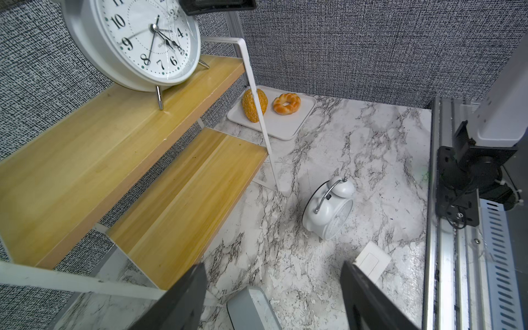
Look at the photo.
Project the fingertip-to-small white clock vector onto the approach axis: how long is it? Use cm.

15.7

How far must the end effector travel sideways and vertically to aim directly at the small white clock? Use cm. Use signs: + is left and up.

[13.2, 11.3]

